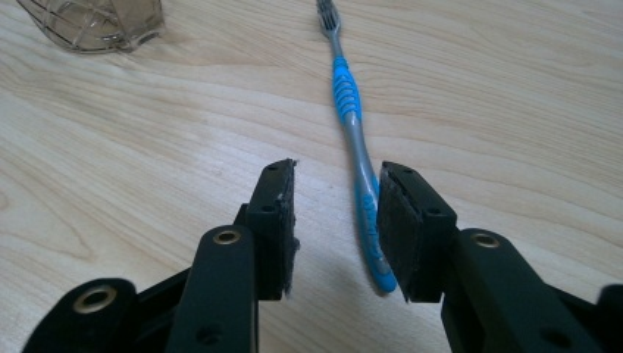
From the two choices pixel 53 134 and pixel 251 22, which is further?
pixel 251 22

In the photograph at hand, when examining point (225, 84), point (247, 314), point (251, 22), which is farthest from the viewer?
point (251, 22)

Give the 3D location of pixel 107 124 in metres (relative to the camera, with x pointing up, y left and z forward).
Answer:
(0.027, 0.103, 0.162)

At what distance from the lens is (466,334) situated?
0.215ft

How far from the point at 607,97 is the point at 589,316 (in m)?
0.193

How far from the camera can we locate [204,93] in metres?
0.176

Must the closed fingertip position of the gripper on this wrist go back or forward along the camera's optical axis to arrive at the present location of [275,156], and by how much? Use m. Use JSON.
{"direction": "forward", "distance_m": 0.044}

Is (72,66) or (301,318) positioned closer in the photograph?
(301,318)

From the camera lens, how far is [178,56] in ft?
0.623

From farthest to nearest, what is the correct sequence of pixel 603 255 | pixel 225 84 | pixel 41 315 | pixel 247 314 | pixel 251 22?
pixel 251 22, pixel 225 84, pixel 603 255, pixel 41 315, pixel 247 314

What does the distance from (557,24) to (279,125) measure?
0.215m

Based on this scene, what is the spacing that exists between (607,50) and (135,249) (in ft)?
0.993

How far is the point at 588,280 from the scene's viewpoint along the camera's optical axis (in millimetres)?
132

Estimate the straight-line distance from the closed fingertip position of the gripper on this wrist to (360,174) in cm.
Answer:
3.6

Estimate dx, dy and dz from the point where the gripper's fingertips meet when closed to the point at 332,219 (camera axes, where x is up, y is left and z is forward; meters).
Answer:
(-0.010, -0.001, 0.028)

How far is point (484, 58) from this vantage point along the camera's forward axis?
7.93 inches

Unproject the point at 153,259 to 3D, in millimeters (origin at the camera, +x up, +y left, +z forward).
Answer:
(-33, 63, 128)

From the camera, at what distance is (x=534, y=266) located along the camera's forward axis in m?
0.134

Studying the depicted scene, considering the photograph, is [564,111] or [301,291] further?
[564,111]

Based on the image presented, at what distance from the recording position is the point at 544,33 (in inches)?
8.57

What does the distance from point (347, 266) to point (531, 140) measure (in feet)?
0.404

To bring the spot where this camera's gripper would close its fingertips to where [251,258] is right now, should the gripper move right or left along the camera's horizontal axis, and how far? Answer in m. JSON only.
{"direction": "left", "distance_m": 0.021}

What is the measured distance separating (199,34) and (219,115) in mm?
71

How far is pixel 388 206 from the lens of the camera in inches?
3.66

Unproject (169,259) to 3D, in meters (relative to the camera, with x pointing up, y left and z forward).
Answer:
(-0.033, 0.057, 0.128)

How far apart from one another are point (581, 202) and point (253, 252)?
6.44 inches

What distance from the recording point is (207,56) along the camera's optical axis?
0.191 m
